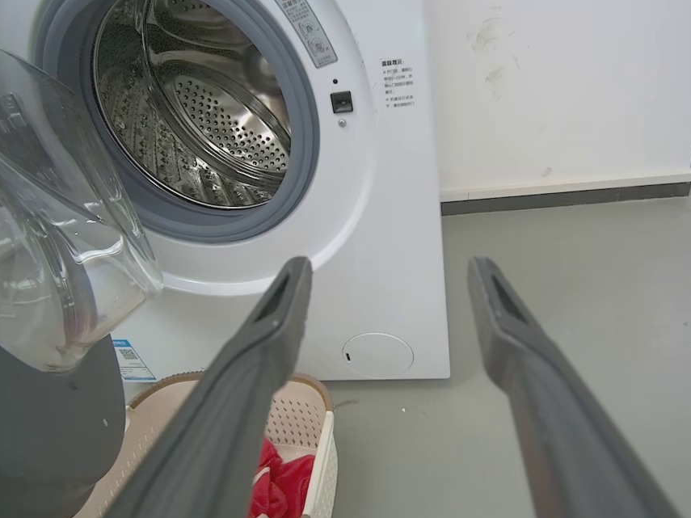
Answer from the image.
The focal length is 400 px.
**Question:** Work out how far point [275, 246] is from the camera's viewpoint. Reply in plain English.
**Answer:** Point [275, 246] lies at roughly 56.4cm from the camera.

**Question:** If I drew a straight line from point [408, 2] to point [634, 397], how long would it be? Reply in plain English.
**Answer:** The vector from point [408, 2] to point [634, 397] has a length of 64.5cm.

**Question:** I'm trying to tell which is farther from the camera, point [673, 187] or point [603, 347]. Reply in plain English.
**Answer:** Between point [673, 187] and point [603, 347], the more distant from the lens is point [673, 187].

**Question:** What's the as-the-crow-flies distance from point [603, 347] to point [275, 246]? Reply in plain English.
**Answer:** distance from point [603, 347] to point [275, 246] is roughly 58.8cm

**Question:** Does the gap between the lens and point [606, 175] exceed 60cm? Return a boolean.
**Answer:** true

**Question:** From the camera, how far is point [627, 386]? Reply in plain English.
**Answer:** Point [627, 386] is at a depth of 60.4cm.

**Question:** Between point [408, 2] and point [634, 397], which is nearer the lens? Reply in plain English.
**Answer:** Of point [408, 2] and point [634, 397], the one nearer the lens is point [408, 2].

